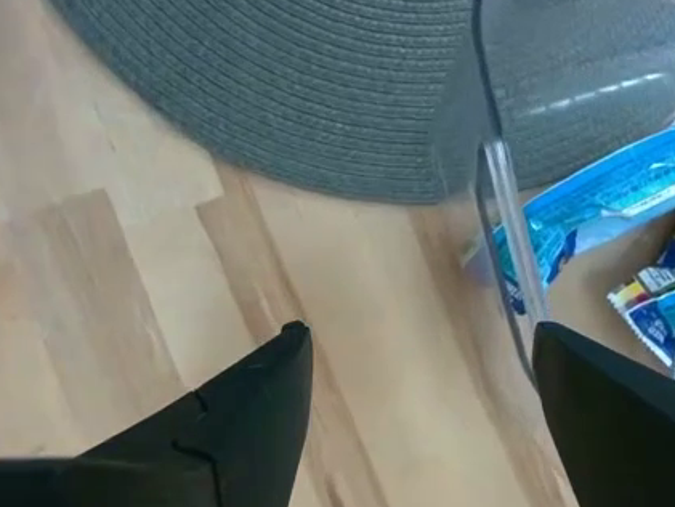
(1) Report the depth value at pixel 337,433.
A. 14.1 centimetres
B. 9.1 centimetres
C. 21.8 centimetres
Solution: C.
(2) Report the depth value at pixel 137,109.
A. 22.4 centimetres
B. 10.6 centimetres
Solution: A.
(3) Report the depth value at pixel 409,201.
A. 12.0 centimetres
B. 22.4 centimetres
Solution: B.
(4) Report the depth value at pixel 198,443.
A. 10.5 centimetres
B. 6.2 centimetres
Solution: B.
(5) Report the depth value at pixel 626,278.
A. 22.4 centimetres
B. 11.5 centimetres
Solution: A.
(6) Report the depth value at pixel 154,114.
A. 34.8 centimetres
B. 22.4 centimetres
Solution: B.
